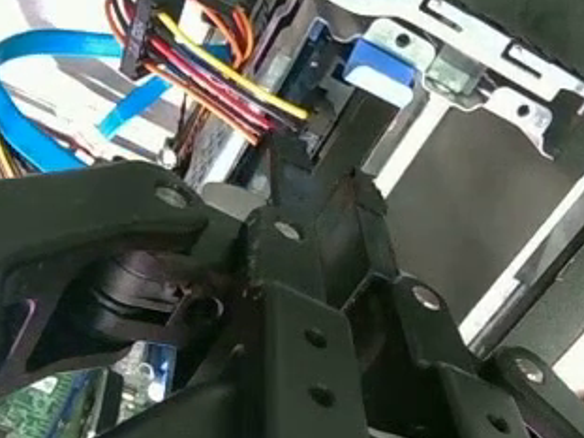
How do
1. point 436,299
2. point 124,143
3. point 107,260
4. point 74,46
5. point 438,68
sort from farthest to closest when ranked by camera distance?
point 124,143 → point 74,46 → point 438,68 → point 436,299 → point 107,260

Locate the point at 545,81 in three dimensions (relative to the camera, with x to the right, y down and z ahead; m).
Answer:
(0.058, -0.031, 0.173)

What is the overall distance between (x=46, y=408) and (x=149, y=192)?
0.34 metres

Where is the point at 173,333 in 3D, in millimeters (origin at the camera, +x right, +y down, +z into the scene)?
(-18, 17, 110)

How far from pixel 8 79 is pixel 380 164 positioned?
8.33 inches

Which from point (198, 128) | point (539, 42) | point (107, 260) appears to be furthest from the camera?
point (198, 128)

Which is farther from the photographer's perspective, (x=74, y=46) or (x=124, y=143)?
(x=124, y=143)

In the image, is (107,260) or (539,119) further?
(539,119)

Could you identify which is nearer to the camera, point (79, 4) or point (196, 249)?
point (196, 249)

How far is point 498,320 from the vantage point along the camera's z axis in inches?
8.01

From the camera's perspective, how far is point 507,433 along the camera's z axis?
9.3cm

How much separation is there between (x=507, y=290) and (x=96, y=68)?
21.7cm

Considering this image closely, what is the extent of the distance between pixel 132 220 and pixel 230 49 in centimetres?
14.6

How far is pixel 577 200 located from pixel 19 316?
5.78 inches

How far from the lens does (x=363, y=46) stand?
0.18 metres

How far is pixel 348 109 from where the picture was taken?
0.19 m

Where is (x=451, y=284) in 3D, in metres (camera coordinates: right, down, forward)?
(0.054, 0.022, 0.256)

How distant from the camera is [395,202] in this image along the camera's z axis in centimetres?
34.6

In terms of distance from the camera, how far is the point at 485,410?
0.312 feet

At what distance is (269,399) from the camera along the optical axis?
0.252 feet

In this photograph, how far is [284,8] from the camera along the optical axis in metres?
0.23

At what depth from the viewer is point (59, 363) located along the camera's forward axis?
9.9 centimetres

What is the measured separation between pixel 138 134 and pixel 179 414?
278 mm
